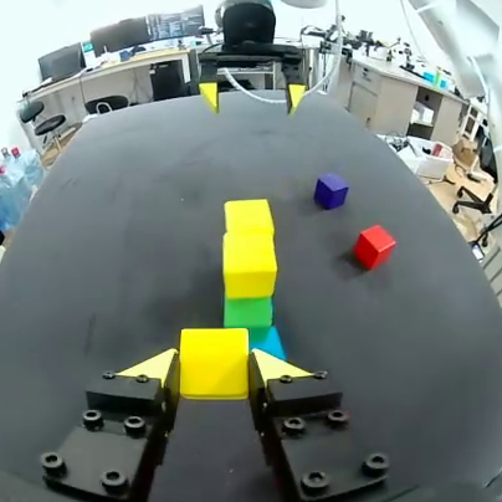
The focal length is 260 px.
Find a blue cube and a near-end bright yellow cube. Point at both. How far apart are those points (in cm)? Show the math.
Blue cube: at (266, 341), depth ≈ 17.6 cm
Near-end bright yellow cube: at (246, 216), depth ≈ 17.3 cm
Offset in the image plane ≈ 8.8 cm
Depth offset = 17.6 - 17.3 = 0.3 cm
Straight-line distance = √(offset in the image plane² + depth offset²) = √(8.8² + 0.3²) = 8.8 cm
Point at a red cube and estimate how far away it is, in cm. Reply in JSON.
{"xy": [373, 245], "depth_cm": 22.3}
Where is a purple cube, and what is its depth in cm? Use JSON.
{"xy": [332, 189], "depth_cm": 27.9}
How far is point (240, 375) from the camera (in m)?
0.100
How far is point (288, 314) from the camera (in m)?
0.220
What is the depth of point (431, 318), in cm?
19.4
